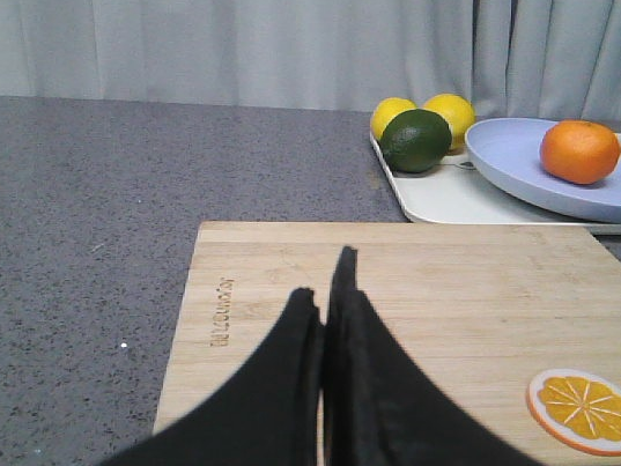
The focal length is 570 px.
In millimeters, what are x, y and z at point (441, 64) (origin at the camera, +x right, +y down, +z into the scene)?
(188, -243, 798)

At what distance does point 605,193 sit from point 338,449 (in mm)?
575

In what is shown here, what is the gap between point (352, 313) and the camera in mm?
106

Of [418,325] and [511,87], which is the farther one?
[511,87]

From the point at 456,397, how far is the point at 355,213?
0.250m

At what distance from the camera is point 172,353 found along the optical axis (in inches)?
12.88

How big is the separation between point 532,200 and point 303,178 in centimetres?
22.9

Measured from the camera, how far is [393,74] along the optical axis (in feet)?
2.629

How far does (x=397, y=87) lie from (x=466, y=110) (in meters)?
0.181

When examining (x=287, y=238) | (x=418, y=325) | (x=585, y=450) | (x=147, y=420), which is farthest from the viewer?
(x=287, y=238)

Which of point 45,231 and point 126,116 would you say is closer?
point 45,231

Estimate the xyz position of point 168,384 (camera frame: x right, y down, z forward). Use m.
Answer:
(-0.074, 0.079, 0.305)

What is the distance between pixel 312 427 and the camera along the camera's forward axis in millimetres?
82

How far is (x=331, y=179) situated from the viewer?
1.965 feet

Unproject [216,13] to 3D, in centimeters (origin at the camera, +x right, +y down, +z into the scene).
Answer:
(-12.4, -29.1, 74.4)

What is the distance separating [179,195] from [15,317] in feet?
0.658

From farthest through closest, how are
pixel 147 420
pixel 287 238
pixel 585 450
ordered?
pixel 287 238 > pixel 147 420 > pixel 585 450

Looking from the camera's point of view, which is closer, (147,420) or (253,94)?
(147,420)

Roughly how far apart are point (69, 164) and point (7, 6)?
283mm

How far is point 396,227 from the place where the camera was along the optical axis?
18.59 inches

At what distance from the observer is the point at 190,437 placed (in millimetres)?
67

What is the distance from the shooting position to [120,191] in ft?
1.802

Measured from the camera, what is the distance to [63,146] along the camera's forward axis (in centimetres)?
64.3
